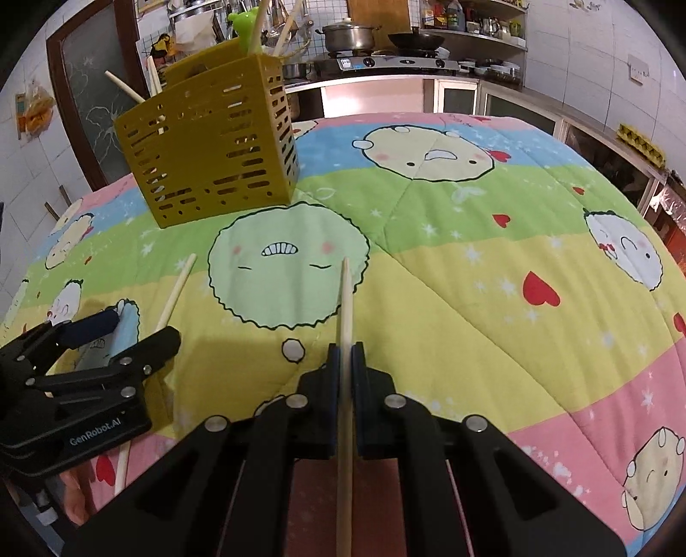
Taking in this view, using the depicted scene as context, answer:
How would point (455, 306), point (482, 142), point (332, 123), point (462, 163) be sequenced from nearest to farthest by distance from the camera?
1. point (455, 306)
2. point (462, 163)
3. point (482, 142)
4. point (332, 123)

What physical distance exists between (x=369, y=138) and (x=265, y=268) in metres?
0.209

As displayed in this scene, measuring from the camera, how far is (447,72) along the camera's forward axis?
3.201 feet

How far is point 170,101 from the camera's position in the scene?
0.443 ft

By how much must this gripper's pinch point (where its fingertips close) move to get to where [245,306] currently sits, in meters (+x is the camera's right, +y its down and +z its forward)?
(-0.059, -0.022, 0.017)

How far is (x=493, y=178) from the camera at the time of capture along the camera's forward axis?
201mm

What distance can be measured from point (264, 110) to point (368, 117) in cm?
22.3

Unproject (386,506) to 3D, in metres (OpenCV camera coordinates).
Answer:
(0.017, 0.088, 0.074)

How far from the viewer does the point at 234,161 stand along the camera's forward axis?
0.184m

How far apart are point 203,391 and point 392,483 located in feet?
0.332

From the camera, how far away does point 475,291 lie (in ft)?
0.434

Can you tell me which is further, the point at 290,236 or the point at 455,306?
the point at 290,236

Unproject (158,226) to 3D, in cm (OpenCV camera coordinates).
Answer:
(-19.6, -5.8, 22.4)

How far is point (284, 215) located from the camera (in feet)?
0.646

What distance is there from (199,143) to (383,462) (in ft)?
0.785

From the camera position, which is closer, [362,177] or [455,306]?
[455,306]

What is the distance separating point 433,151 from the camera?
0.797 feet

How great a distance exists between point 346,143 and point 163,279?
0.236m

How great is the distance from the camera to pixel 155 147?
0.162 m

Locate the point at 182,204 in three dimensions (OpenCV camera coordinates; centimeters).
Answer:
(-15.2, -7.2, 20.7)

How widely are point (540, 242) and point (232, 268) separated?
213 millimetres

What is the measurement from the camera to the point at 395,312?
0.437 feet

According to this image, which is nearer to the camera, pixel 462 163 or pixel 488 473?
pixel 488 473

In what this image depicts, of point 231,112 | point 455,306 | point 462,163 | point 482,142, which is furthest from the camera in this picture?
point 482,142

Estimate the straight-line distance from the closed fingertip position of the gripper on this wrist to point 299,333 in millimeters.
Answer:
26

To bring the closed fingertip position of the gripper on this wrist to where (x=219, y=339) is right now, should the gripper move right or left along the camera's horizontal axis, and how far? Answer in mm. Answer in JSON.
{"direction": "left", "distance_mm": 71}

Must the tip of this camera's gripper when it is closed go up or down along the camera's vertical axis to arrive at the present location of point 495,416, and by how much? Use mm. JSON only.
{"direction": "down", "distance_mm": 23}
